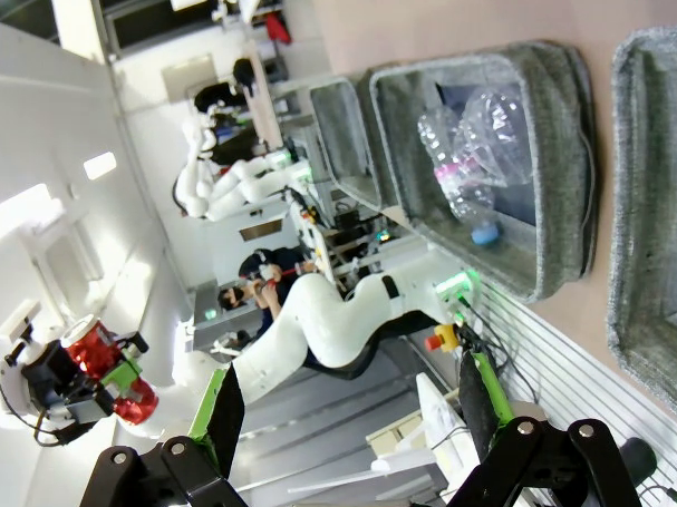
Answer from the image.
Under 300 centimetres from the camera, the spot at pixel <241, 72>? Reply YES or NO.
YES
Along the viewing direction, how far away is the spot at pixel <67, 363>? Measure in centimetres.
39
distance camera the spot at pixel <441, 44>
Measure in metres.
0.46
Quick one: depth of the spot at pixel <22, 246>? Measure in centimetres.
209
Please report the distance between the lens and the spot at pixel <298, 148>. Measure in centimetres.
251
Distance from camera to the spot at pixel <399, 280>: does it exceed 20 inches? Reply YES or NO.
YES
